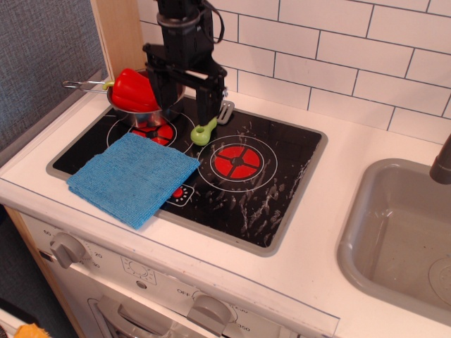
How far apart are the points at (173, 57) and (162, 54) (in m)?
0.02
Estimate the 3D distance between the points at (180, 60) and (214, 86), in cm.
4.0
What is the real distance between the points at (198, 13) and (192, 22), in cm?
2.0
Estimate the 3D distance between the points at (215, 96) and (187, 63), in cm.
4.2
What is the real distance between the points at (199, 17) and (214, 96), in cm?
7.5
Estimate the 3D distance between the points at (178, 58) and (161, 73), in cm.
4.1
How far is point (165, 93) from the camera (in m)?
0.47
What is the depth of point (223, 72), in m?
0.41
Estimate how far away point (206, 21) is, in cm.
40.9
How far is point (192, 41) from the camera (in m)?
0.40
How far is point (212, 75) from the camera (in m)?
0.41
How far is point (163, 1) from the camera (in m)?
0.38
